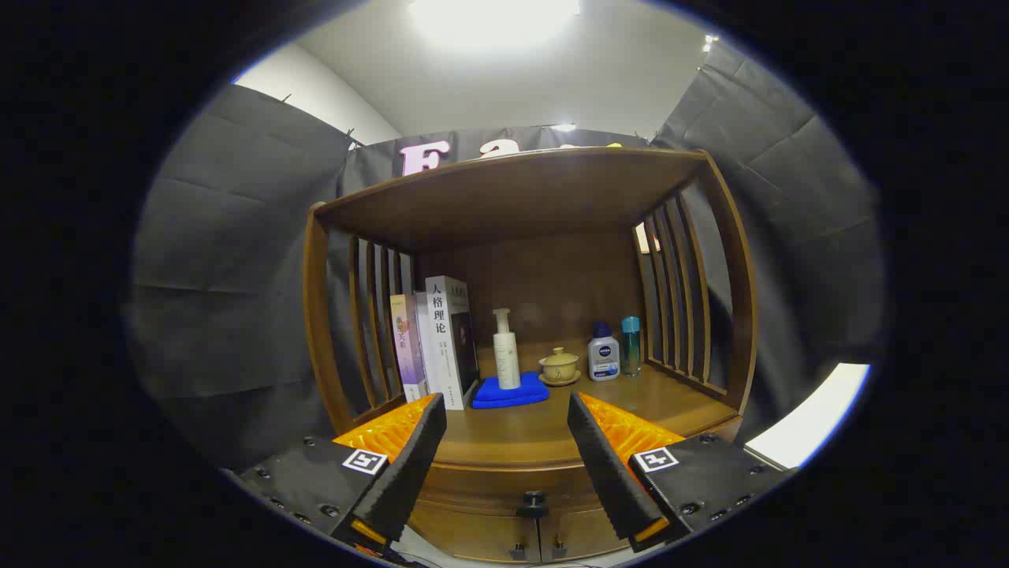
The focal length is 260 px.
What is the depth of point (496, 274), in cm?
60.1
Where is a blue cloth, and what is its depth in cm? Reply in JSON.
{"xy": [510, 397], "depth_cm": 41.4}
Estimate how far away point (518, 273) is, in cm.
59.8
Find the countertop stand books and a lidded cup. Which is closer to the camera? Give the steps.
Countertop stand books: pixel (442, 339), depth ≈ 42.2 cm
Lidded cup: pixel (560, 366), depth ≈ 49.0 cm
Comparison: 42.2 < 49.0
Closer: countertop stand books
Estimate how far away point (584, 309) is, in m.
0.58
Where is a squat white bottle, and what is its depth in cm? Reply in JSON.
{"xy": [604, 353], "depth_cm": 48.4}
